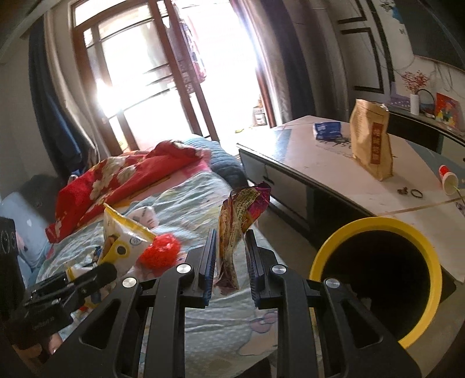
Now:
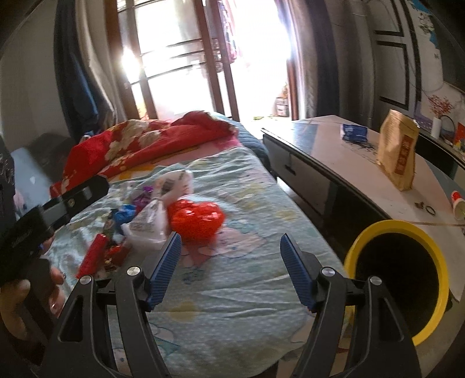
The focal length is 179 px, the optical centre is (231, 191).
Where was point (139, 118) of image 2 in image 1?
[120, 152]
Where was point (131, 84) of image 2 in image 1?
[108, 119]
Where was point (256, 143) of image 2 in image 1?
[229, 161]
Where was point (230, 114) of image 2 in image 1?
[207, 133]
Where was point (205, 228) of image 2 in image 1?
[160, 258]
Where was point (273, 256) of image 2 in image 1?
hidden
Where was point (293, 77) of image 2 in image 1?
[263, 85]
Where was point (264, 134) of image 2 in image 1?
[239, 149]
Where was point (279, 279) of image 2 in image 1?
[228, 298]
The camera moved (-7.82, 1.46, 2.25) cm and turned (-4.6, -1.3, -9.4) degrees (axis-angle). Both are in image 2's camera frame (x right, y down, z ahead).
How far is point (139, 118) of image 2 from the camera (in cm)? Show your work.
Same point in image 1: (120, 152)
Lens distortion: too large to triangulate
Estimated depth ≈ 140.5 cm
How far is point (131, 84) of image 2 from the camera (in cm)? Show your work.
Same point in image 1: (108, 119)
Lens distortion: too large to triangulate
Estimated depth ≈ 122.4 cm
